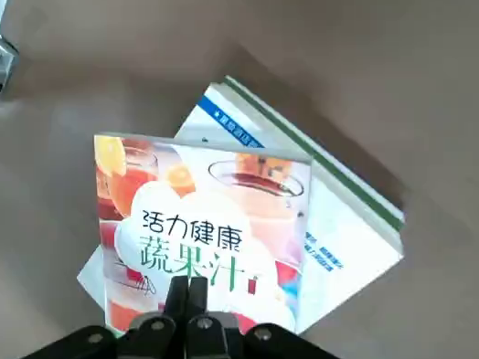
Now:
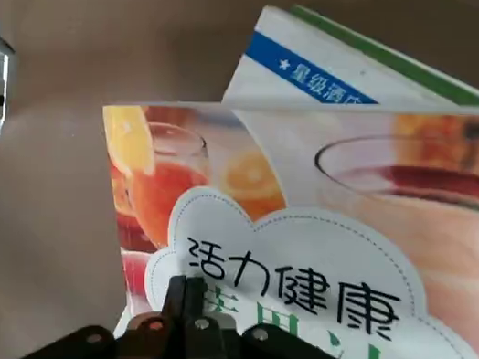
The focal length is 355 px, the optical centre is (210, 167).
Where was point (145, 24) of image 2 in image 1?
[133, 62]
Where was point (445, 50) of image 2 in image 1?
[294, 116]
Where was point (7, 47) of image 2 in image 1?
[11, 47]
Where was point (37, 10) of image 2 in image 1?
[45, 29]
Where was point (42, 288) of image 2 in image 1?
[7, 240]
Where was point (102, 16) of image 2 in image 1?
[101, 48]
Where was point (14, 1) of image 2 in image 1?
[24, 16]
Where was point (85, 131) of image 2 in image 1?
[73, 123]
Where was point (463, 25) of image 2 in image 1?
[301, 106]
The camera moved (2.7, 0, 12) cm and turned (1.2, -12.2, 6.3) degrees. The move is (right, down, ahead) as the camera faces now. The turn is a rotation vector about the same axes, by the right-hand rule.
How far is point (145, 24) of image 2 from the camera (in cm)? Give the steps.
Same point in image 1: (133, 62)
Lens distortion: small
Without the rotation = (133, 62) rotated by (-1.2, 12.2, -6.3) degrees = (200, 77)
Disparity in x = 200 - 145 = 55 px
Pixels from centre = 200 - 210 = -10 px
Depth = (focal length * move right - pixels from centre * move ahead) / disparity = (355 * 2.7 - (-10) * 12) / 55 = (958.5 - (-120)) / 55 = 1078.5 / 55 = 19.6 cm
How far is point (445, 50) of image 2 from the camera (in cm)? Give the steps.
Same point in image 1: (294, 116)
Lens distortion: small
Without the rotation = (294, 116) rotated by (-1.2, 12.2, -6.3) degrees = (372, 106)
Disparity in x = 372 - 445 = -73 px
Pixels from centre = 372 - 210 = 162 px
Depth = (focal length * move right - pixels from centre * move ahead) / disparity = (355 * 2.7 - 162 * 12) / (-73) = (958.5 - 1944) / (-73) = -985.5 / (-73) = 13.5 cm
